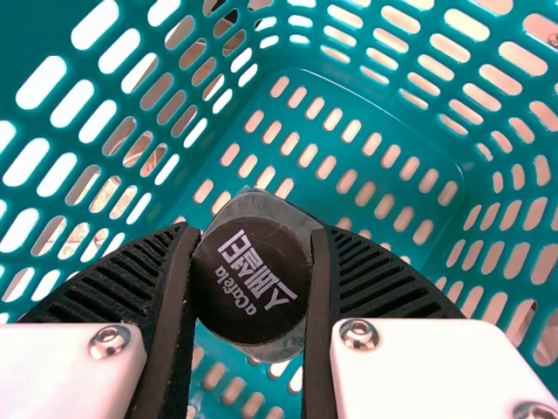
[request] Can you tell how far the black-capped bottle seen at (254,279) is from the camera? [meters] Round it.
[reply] Roughly 0.10 m.
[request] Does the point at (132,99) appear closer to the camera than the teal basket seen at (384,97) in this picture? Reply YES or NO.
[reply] YES
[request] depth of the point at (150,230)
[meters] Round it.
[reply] It's 0.26 m away.
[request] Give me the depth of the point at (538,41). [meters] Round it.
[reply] 0.16 m.
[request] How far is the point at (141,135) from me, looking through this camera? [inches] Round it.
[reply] The point at (141,135) sits about 8 in away.
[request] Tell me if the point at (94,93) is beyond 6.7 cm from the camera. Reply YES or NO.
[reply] YES
